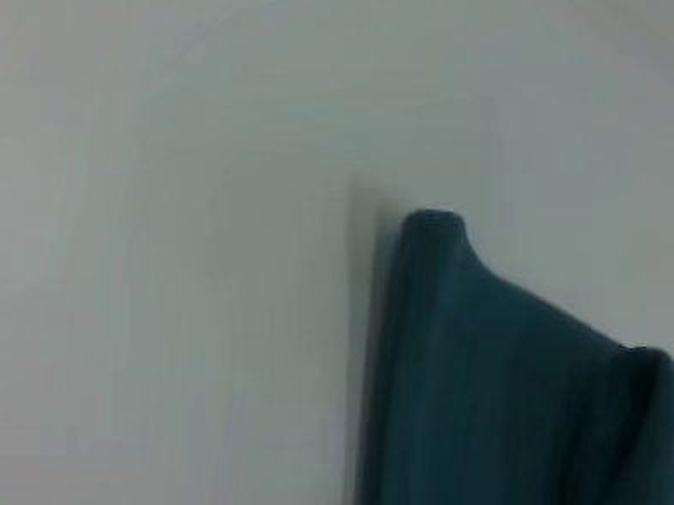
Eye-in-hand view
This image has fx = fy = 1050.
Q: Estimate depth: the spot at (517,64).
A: approximately 0.320 m
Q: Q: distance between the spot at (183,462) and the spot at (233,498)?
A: approximately 0.013 m
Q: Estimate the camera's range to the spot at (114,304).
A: approximately 0.193 m
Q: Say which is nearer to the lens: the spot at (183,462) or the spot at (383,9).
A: the spot at (183,462)
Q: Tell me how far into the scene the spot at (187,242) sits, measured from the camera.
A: approximately 0.210 m
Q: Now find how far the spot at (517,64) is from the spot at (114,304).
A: approximately 0.172 m
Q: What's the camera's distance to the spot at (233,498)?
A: approximately 0.196 m
